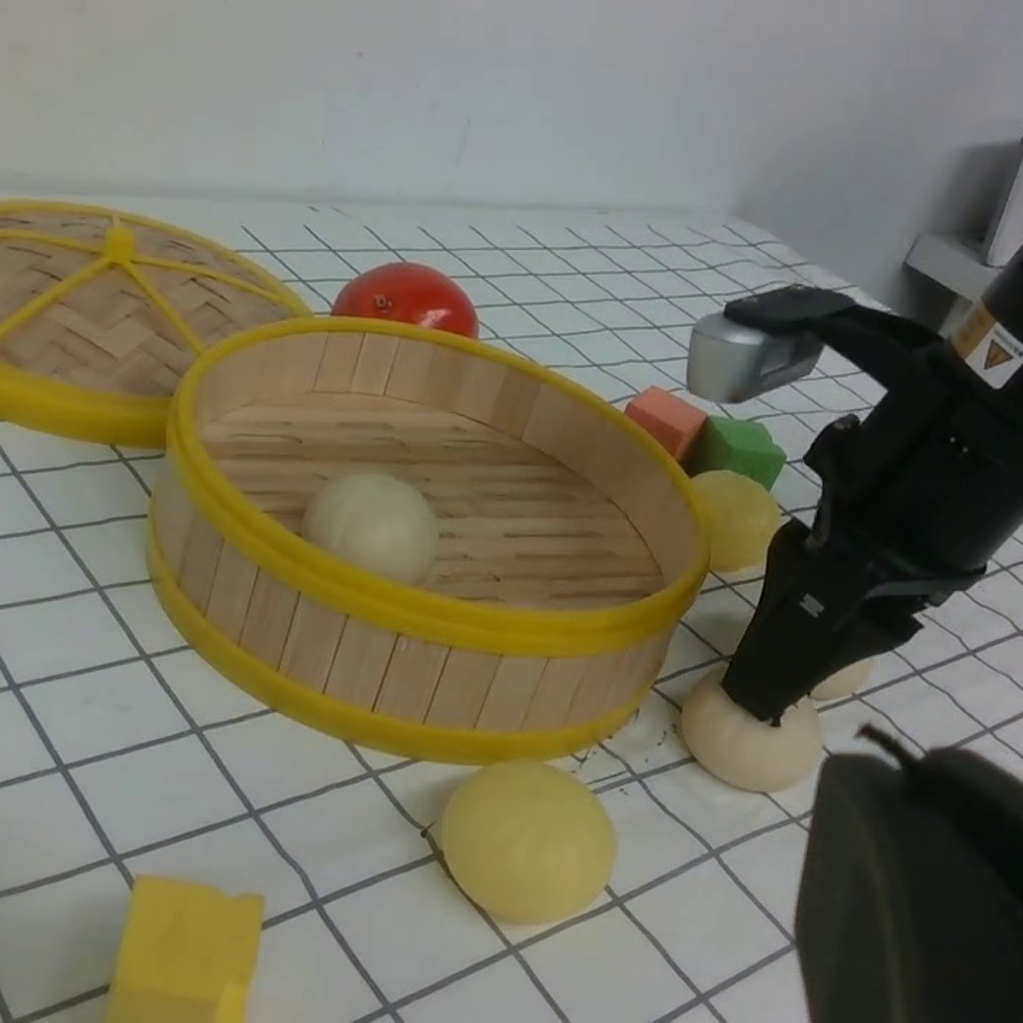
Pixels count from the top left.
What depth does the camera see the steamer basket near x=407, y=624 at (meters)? It's roughly 0.424m from the lens.
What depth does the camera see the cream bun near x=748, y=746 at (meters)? It's roughly 0.478m from the lens.
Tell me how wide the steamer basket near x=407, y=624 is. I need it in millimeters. Probably around 197mm.
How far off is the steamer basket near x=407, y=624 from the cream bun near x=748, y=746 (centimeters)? Looks like 14.7cm.
